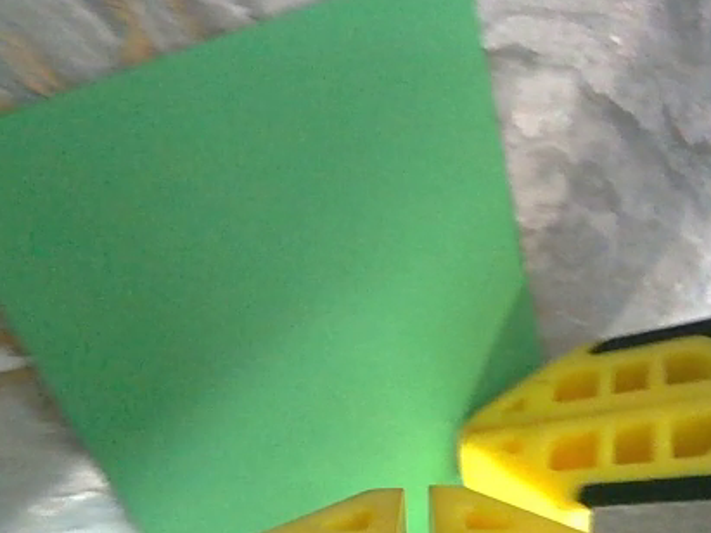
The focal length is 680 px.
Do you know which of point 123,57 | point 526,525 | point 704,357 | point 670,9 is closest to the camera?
point 526,525

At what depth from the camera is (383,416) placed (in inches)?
5.50

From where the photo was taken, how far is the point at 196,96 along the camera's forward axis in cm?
10.3

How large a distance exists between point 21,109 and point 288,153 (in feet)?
0.132

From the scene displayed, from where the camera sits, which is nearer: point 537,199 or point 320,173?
point 320,173

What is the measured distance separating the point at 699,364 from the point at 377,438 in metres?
0.070

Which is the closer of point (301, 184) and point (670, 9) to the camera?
point (301, 184)

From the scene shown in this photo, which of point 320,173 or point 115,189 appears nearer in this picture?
point 115,189

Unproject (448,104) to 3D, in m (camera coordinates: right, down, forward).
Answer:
(0.019, -0.032, 0.134)

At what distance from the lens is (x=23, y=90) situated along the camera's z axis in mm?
89

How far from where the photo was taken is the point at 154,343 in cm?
10.7

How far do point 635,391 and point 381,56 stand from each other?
3.34 inches

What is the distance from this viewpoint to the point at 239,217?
0.111m

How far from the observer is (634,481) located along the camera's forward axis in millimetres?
118

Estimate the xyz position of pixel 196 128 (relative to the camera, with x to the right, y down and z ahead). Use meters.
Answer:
(-0.024, -0.021, 0.104)

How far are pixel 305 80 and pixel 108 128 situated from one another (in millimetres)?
33

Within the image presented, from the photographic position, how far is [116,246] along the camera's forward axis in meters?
0.100

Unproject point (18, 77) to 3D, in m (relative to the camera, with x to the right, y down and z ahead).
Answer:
(-0.043, -0.024, 0.089)

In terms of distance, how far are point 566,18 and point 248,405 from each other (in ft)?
0.359

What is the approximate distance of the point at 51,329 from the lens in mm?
97

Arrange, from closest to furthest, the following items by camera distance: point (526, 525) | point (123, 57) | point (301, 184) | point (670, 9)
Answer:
point (526, 525) < point (123, 57) < point (301, 184) < point (670, 9)

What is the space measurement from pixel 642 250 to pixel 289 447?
12.2cm

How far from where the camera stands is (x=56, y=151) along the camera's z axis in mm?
93
